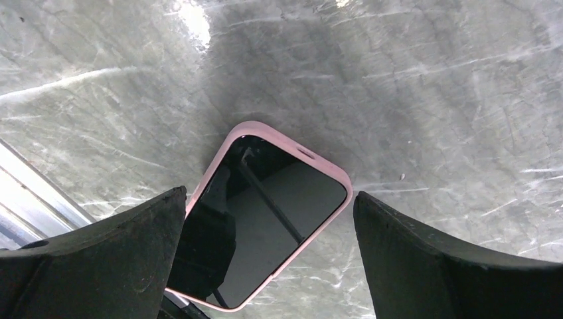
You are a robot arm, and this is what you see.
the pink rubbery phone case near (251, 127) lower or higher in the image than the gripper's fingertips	higher
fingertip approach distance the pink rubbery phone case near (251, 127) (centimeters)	2
